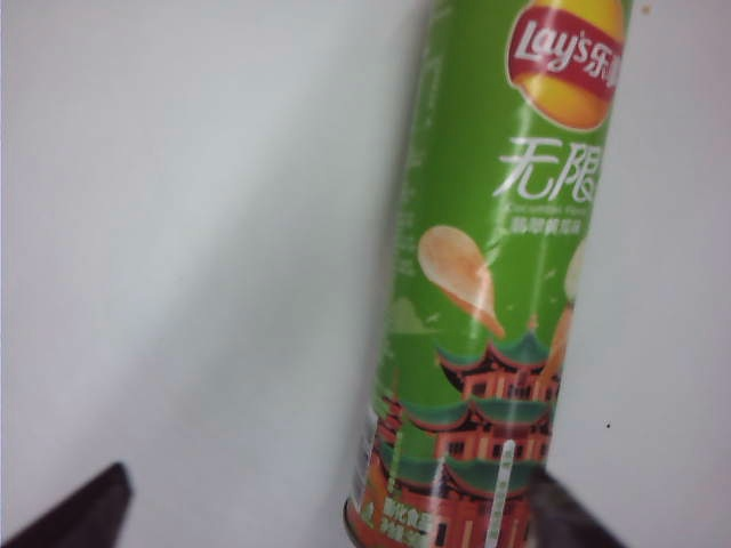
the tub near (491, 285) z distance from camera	14.8 centimetres
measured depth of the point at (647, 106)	21.6 centimetres
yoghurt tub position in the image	Yoghurt tub not found
